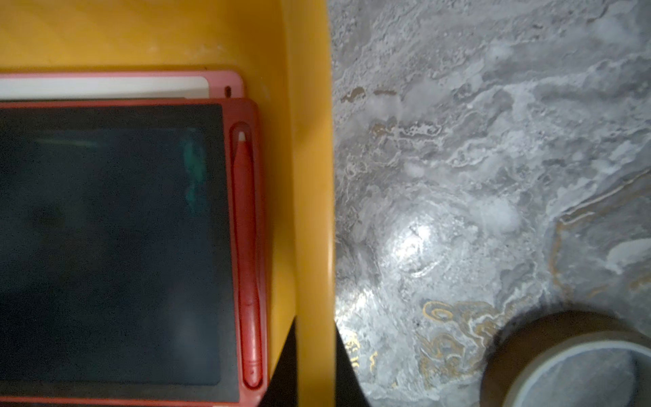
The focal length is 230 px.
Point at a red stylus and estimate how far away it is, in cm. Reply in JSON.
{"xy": [242, 166], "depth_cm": 10.3}
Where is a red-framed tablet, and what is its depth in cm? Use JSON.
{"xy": [148, 353], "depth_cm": 11.8}
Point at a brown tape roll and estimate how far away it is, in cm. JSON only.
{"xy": [566, 334], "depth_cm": 11.0}
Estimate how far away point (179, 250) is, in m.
0.11
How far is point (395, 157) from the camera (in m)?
0.11
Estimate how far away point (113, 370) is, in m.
0.12
